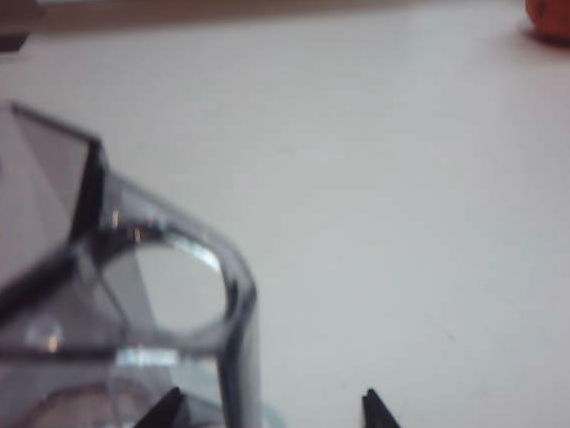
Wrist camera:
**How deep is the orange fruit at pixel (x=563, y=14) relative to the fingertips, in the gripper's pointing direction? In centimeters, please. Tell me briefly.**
Approximately 35.4 cm.

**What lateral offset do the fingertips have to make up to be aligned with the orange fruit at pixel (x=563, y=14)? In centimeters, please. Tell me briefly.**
It's 20.3 cm right.

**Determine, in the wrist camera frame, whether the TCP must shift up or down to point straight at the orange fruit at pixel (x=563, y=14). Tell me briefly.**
Move up in the image.

